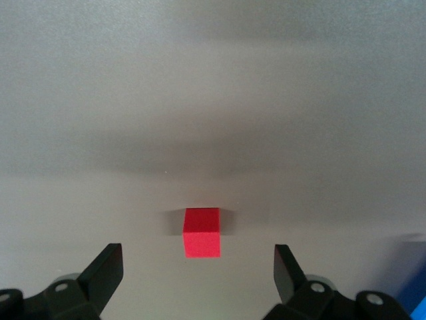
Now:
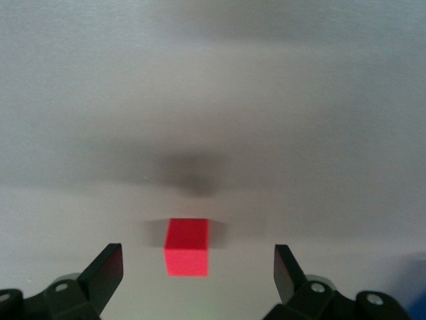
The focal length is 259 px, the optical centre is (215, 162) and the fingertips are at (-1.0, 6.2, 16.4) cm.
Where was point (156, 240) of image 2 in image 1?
[174, 227]
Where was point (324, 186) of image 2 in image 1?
[319, 175]
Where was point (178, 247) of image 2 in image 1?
[194, 231]
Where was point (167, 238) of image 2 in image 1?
[184, 225]
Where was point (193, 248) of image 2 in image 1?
[207, 232]
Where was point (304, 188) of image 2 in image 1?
[302, 178]
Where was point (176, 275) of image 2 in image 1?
[192, 256]
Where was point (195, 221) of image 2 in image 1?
[208, 209]
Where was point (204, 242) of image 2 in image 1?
[216, 227]
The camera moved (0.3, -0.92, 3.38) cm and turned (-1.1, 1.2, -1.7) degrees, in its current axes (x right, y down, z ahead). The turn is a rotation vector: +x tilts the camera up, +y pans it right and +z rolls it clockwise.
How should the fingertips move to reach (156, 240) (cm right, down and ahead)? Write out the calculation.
Same point in image 1: (174, 227)
Lens distortion: small
Without the rotation = (174, 227) rotated by (1.1, -1.2, 1.7) degrees = (167, 221)
Shift in y = 221 - 240 = -19 px
Pixels from centre = 221 - 162 = 59 px
Depth = (focal length * move down - pixels from centre * move ahead) / shift = (259 * (-0.92) - 59 * 3.38) / (-19) = (-238.28 - 199.42) / (-19) = -437.7 / (-19) = 23.0 cm
Right of the camera = (x - centre x) * depth / focal length = (156 - 215) * 23.0 / 259 = -5.2 cm
Down from the camera = (y - centre y) * depth / focal length = (240 - 162) * 23.0 / 259 = 6.9 cm
Offset = (right, down, depth) - fingertips = (-5.2, 6.9, 23.0) - (-1.0, 6.2, 16.4) = (-4.2, 0.7, 6.6) cm
If I closed now, would that point be between the fingertips? no
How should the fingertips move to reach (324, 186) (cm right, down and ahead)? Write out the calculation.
Same point in image 1: (319, 175)
Lens distortion: small
Without the rotation = (319, 175) rotated by (1.1, -1.2, 1.7) degrees = (312, 173)
Shift in y = 173 - 186 = -13 px
Pixels from centre = 173 - 162 = 11 px
Depth = (focal length * move down - pixels from centre * move ahead) / shift = (259 * (-0.92) - 11 * 3.38) / (-13) = (-238.28 - 37.18) / (-13) = -275.46 / (-13) = 21.2 cm
Right of the camera = (x - centre x) * depth / focal length = (324 - 215) * 21.2 / 259 = 8.9 cm
Down from the camera = (y - centre y) * depth / focal length = (186 - 162) * 21.2 / 259 = 2.0 cm
Offset = (right, down, depth) - fingertips = (8.9, 2.0, 21.2) - (-1.0, 6.2, 16.4) = (9.9, -4.2, 4.8) cm
If I closed now, would that point be between the fingertips? no
